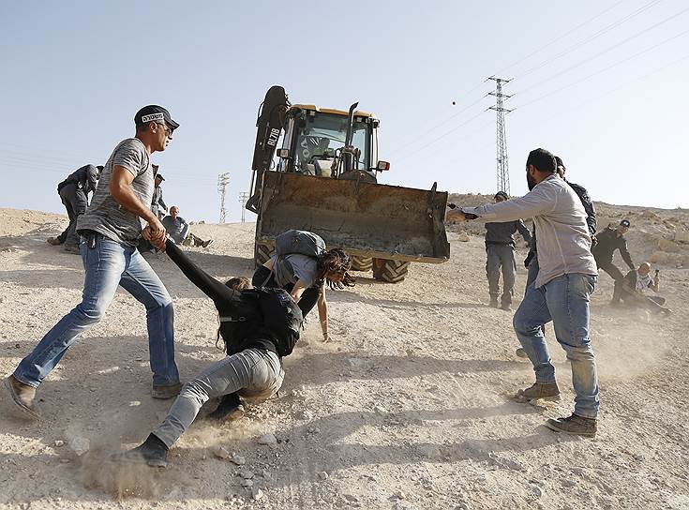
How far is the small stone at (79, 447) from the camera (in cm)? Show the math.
Edge pixels: (68, 444), (89, 444)
Actual size ~ 10.8 cm
Size in pixels = 89 - 68 = 21 px
Focal length ~ 560 px
Depth = focal length * actual size / size in pixels = 560 * 10.8 / 21 = 288.0 cm
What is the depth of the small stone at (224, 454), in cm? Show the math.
Edge pixels: (213, 451), (232, 455)
Actual size ~ 10.5 cm
Size in pixels = sqrt((232 - 213)**2 + (455 - 451)**2) = 19 px
Depth = focal length * actual size / size in pixels = 560 * 10.5 / 19 = 309.5 cm
